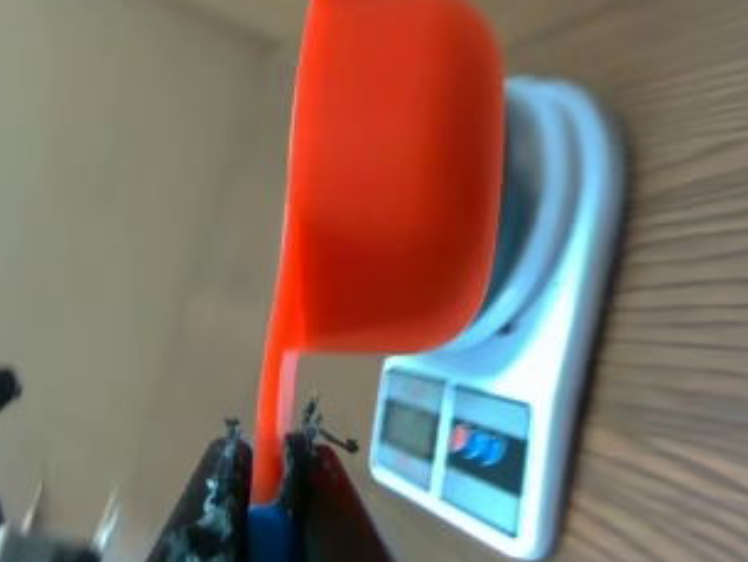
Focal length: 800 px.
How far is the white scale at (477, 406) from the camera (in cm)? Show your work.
True size ≈ 21.0 cm
Edge pixels: (455, 522), (545, 82)
Size in pixels = sqrt((545 - 455)^2 + (522 - 82)^2) = 449 px
Distance = focal length * true size / size in pixels = 800 * 21.0 / 449 = 37.4 cm
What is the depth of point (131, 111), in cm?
111.4
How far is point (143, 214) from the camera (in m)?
1.133
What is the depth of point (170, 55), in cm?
112.2
